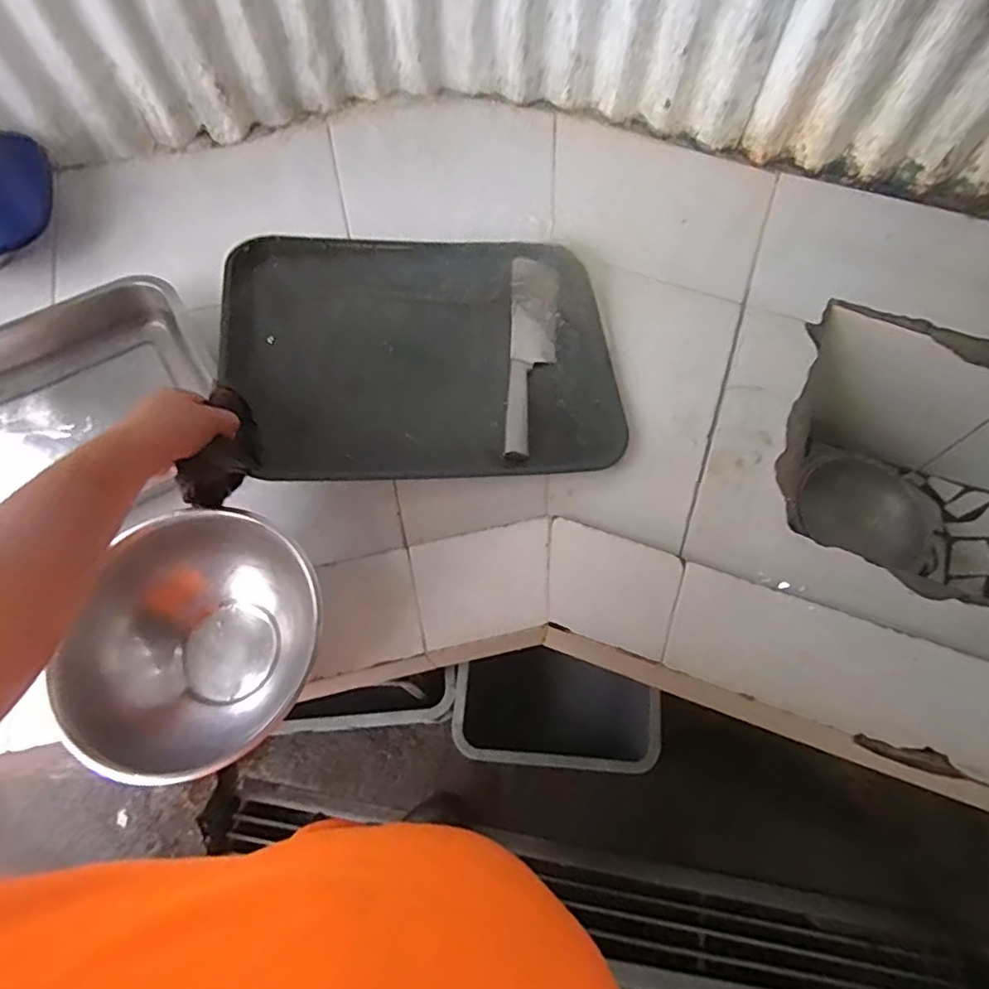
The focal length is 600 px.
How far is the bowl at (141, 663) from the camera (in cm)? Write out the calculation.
Endpoints: (183, 511), (183, 784)
Real span ≈ 25.1 cm
Apparent span = 784 - 511 = 273 px
Distance from the camera = focal length * real span / apparent span = 600 * 25.1 / 273 = 55.2 cm
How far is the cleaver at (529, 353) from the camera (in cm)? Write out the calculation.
Endpoints: (534, 259), (527, 459)
Real span ≈ 24.6 cm
Apparent span = sqrt((534 - 527)^2 + (459 - 259)^2) = 200 px
Distance from the camera = focal length * real span / apparent span = 600 * 24.6 / 200 = 73.8 cm
